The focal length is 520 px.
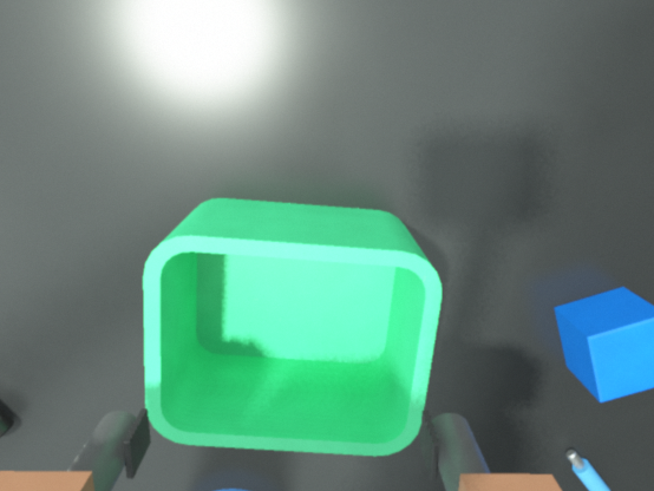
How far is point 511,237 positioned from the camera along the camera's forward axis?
255 mm

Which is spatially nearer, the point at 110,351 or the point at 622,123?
the point at 622,123

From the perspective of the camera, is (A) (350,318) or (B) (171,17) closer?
(B) (171,17)

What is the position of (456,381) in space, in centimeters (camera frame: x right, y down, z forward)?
(6.9, 7.2, 27.7)

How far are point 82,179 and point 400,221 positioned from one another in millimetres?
151

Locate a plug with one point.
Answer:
(590,478)

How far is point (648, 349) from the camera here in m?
0.234

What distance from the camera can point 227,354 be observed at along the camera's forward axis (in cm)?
26.5

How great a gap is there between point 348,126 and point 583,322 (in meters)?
0.142

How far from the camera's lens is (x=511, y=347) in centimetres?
27.2

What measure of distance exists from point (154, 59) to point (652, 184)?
0.777 ft

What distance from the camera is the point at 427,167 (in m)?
0.244

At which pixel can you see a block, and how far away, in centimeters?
(616, 344), 23.3 centimeters

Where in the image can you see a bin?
[289,329]

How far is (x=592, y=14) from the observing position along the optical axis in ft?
0.745

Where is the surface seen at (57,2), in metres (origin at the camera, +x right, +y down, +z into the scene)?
(-0.114, -0.103, 0.220)

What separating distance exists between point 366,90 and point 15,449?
10.41 inches

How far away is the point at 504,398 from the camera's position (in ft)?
0.920

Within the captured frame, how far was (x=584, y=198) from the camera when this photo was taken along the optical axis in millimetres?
250
